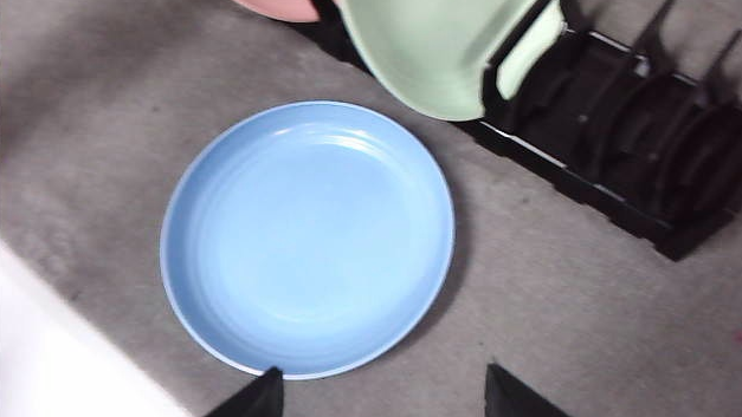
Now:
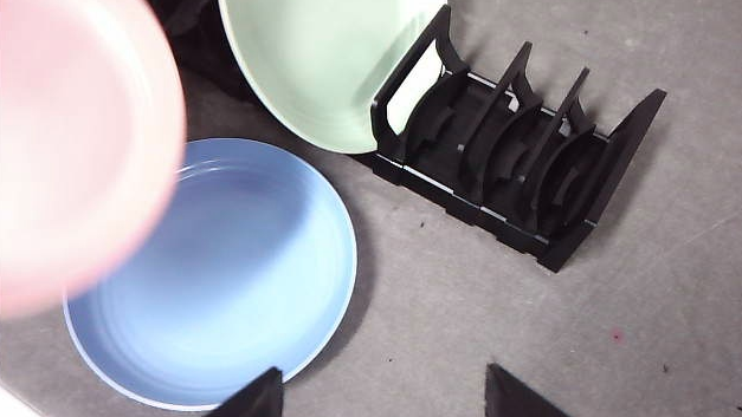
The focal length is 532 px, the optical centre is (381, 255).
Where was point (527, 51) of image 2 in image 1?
[667, 10]
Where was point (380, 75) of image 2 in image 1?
[491, 33]
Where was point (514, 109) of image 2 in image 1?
[642, 74]
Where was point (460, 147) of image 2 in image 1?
[582, 117]
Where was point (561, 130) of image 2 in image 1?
[697, 101]
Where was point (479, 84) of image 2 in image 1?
[605, 45]
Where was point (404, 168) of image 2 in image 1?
[511, 138]
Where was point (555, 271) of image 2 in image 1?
[675, 259]
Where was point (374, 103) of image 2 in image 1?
[487, 66]
